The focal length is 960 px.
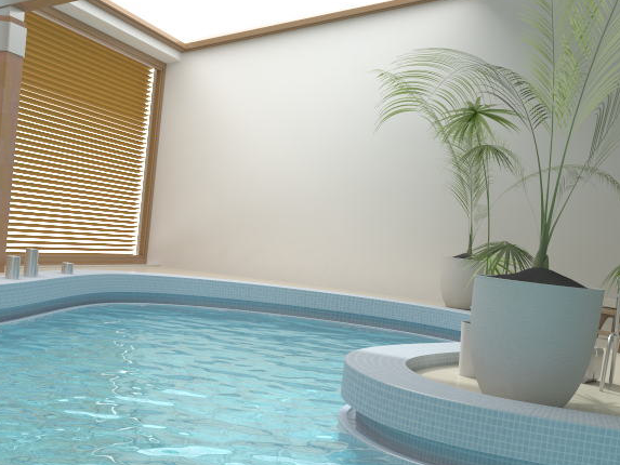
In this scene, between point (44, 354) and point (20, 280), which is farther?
point (20, 280)

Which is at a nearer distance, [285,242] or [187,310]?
[187,310]

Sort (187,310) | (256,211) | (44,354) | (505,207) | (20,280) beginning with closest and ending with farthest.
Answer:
(44,354) → (20,280) → (187,310) → (505,207) → (256,211)

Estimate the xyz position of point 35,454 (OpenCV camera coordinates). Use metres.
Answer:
(-1.12, 0.91, 3.85)

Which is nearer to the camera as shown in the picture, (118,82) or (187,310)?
(187,310)

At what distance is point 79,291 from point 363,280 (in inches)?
199

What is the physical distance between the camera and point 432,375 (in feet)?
18.6

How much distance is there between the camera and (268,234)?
46.0ft

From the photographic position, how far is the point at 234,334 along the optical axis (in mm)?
8852

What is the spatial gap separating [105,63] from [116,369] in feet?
25.5

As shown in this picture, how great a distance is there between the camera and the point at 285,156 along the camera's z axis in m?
14.0

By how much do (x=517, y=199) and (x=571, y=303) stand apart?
865 cm

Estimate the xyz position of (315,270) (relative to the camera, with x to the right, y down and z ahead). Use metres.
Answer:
(0.08, 0.56, 13.82)

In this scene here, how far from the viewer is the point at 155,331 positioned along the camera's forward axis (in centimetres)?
842

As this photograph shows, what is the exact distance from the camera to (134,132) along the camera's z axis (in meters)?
14.3

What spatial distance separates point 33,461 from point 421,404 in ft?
5.83

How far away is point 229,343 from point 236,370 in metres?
1.48

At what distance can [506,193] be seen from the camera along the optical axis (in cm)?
1317

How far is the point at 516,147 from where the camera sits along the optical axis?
1317cm

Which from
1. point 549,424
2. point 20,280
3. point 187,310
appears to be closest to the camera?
point 549,424

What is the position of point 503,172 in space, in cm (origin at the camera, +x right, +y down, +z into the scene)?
(263, -81, 1320)

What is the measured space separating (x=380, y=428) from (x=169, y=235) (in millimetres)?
9899

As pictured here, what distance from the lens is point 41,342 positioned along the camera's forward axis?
22.9 feet
